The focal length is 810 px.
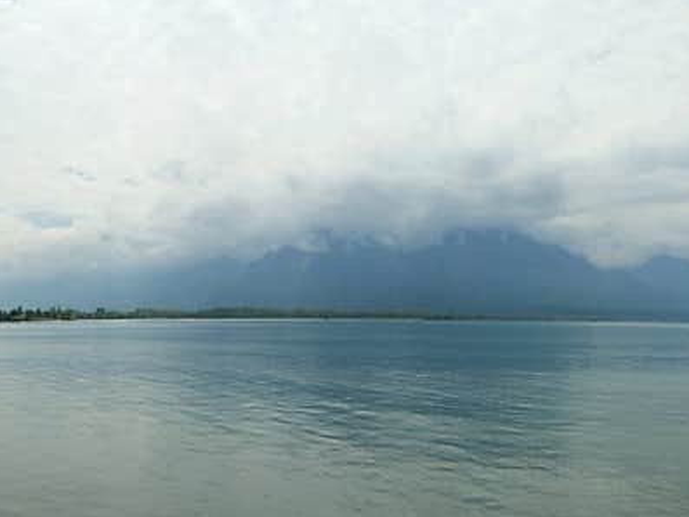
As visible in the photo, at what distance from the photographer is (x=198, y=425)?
131ft

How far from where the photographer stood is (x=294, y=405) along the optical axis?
159ft

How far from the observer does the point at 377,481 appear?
1029 inches

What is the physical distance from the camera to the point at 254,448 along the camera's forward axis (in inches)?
1298

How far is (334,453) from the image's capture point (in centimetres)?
3157

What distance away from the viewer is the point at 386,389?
58.2 m

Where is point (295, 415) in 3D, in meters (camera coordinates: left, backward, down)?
(2.56, -43.66, 8.50)

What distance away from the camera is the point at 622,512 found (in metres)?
21.7

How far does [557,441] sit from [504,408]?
1261 cm

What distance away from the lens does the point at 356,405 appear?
158 ft

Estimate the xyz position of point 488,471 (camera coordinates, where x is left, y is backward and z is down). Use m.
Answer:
(-5.08, -27.97, 7.47)

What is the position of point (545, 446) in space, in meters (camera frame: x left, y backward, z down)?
(-8.41, -33.12, 7.86)

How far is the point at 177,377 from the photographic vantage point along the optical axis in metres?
69.8

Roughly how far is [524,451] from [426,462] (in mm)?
4830
